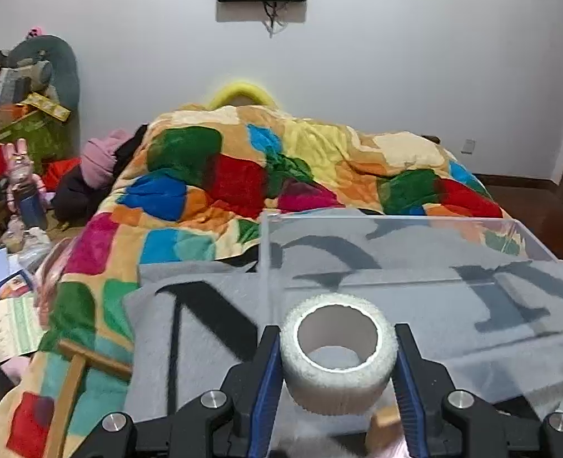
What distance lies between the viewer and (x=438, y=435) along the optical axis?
0.059m

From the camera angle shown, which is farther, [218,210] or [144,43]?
[144,43]

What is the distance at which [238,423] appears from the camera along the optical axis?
0.069 m

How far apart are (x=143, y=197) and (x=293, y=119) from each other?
0.446 meters

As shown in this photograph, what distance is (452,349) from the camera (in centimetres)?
24.0

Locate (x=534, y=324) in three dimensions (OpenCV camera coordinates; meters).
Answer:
(0.241, 0.091, 0.253)

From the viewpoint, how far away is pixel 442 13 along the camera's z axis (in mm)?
1353

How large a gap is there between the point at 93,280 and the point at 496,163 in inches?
88.90

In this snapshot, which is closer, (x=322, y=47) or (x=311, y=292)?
(x=311, y=292)

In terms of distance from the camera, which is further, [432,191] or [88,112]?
[88,112]

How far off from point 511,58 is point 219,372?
7.026ft

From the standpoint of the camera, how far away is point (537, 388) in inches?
7.42

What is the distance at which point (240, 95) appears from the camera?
156.2cm

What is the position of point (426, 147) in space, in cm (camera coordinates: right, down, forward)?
(37.7, -22.2, 83.4)

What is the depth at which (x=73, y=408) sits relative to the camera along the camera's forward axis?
286 millimetres

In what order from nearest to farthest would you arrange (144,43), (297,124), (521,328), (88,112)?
1. (521,328)
2. (297,124)
3. (144,43)
4. (88,112)

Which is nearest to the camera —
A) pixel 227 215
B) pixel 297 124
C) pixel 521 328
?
pixel 521 328

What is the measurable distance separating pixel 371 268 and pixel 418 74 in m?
1.631

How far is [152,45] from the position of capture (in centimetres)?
139.1

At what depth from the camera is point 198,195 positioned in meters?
0.651

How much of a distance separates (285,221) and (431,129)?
1.780 metres

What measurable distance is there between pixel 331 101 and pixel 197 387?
1638 mm

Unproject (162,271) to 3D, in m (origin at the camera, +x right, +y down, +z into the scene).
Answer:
(-0.174, 0.058, 0.471)
